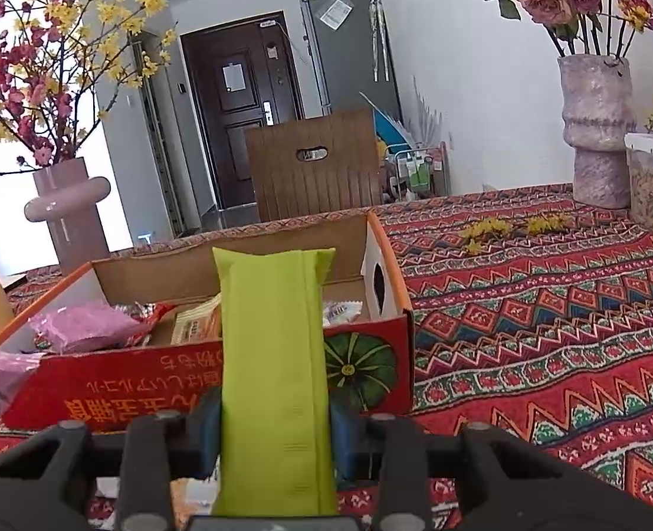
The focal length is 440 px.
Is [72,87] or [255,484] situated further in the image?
[72,87]

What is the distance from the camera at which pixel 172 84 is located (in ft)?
12.656

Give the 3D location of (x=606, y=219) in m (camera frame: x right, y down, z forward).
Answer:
(0.403, -0.071, 0.533)

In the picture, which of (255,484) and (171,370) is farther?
(171,370)

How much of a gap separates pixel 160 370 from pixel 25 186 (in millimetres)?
2946

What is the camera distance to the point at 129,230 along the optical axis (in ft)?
9.229

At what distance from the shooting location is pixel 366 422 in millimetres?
102

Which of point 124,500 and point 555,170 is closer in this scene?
point 124,500

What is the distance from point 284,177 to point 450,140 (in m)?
0.986

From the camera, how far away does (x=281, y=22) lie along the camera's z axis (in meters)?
4.285

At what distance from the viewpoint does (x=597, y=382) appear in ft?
0.794

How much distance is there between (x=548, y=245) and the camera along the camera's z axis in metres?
0.478

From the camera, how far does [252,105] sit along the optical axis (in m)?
4.649

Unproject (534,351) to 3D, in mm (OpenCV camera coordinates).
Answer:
(154, 60, 293)

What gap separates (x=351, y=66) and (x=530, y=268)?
2868mm

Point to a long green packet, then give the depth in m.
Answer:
(274, 369), 0.131 m

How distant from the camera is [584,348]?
281 millimetres

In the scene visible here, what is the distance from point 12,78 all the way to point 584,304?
2.347 ft
